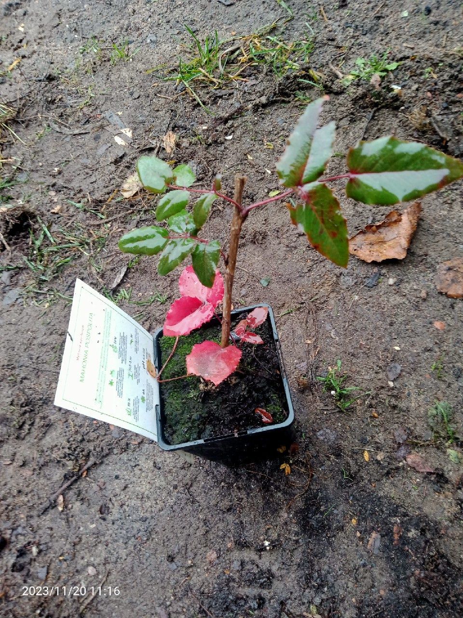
Query: the depth at the plant stem @ (233, 259)?
a) 0.30 metres
b) 0.17 metres
c) 0.92 metres
d) 0.53 metres
Result: a
Query: Estimate, in the real 3D scene, the distance from the plant stem @ (233, 259) to the plant label tag @ (107, 365).
a) 0.12 metres
b) 0.08 metres
Result: a
Query: depth of the plant label tag
a) 0.20 metres
b) 0.34 metres
Result: b
Query: Which is closer: the surface at (286, 457), the black plastic pot @ (240, 439)?
a) the surface at (286, 457)
b) the black plastic pot @ (240, 439)
Result: b
Query: Camera-wise, the surface at (45, 349) or the surface at (25, 514), which is closer?
a) the surface at (25, 514)
b) the surface at (45, 349)
Result: a
Query: From where this photo was taken, how far away is the surface at (39, 364)?
a) 0.53 metres
b) 0.37 metres
Result: a
